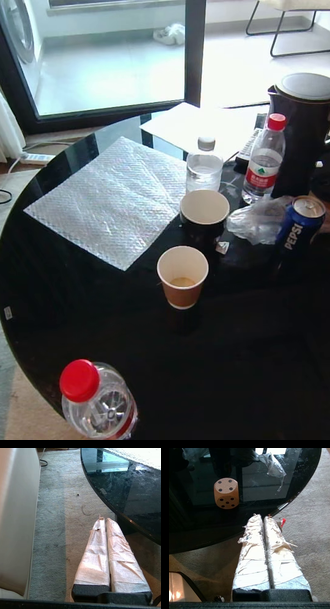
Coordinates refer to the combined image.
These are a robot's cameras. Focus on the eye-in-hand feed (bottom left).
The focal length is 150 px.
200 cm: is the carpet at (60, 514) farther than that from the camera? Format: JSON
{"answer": false}

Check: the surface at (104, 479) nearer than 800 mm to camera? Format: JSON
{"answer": true}

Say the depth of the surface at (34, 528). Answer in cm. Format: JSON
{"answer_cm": 66.6}

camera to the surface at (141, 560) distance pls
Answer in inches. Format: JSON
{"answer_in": 28.7}

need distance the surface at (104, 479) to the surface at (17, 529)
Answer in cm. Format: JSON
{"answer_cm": 32.1}

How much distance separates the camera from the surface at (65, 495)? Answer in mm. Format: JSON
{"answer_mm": 1026}

